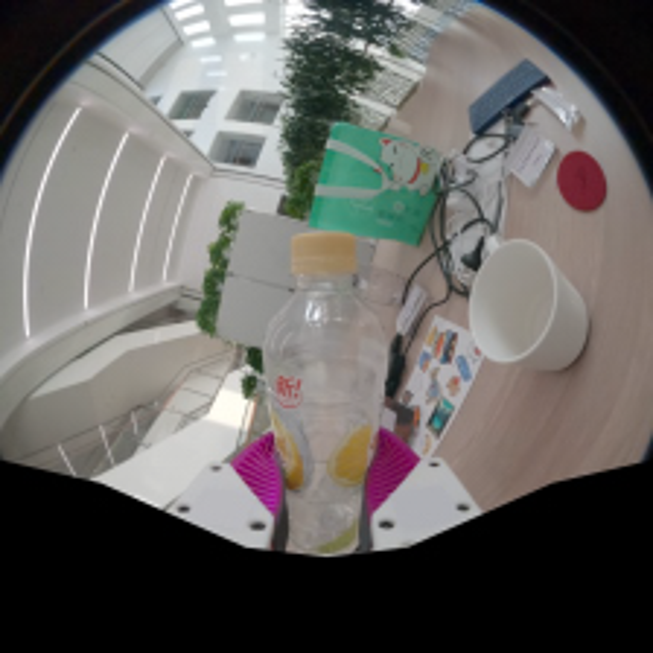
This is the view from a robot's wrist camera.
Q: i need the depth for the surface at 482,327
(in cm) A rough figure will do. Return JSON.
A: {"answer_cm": 17}
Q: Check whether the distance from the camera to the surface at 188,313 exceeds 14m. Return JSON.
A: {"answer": false}
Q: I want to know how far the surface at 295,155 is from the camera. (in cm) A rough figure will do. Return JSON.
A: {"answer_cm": 396}
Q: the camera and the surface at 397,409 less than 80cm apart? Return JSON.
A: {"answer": true}
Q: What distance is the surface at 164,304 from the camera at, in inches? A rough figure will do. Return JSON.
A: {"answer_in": 288}
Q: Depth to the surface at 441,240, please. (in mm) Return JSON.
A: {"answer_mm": 423}
